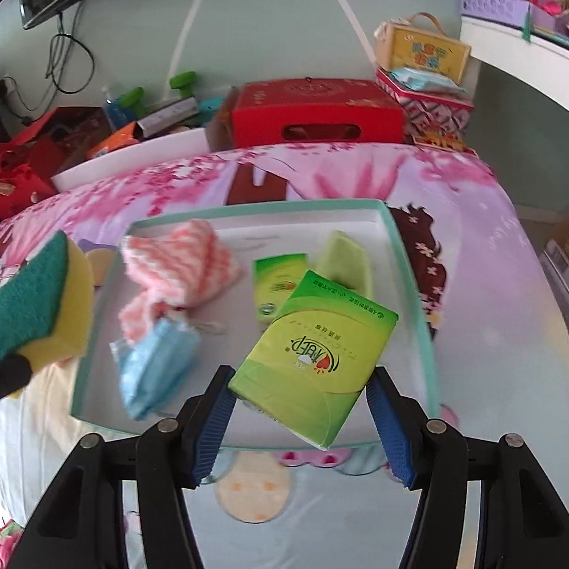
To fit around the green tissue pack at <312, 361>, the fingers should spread 0.045 metres.
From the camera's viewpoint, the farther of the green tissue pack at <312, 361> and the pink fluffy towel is the pink fluffy towel.
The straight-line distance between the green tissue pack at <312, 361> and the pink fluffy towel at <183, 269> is 0.142 metres.
